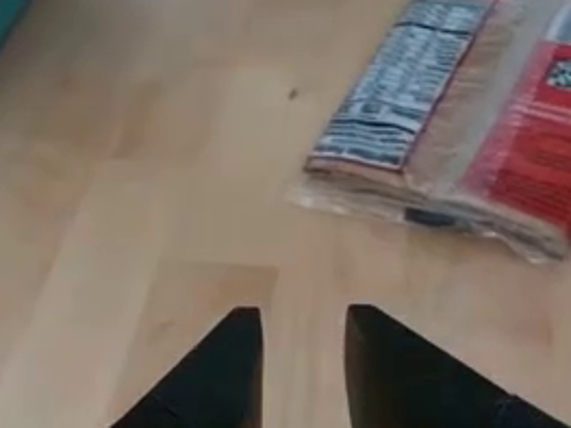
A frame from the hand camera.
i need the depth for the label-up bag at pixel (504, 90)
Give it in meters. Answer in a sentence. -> Relative to the camera, the label-up bag at pixel (504, 90) sits at a depth of 0.281 m.
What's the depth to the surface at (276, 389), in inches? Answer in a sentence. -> The camera sees the surface at (276, 389) at a depth of 9.1 in.
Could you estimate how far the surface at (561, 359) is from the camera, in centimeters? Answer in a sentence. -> The surface at (561, 359) has a depth from the camera of 22.2 cm.
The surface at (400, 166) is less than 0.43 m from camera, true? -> Yes.
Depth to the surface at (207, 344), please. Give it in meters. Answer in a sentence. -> The surface at (207, 344) sits 0.090 m from the camera.
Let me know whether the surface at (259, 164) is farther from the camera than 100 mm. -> Yes.
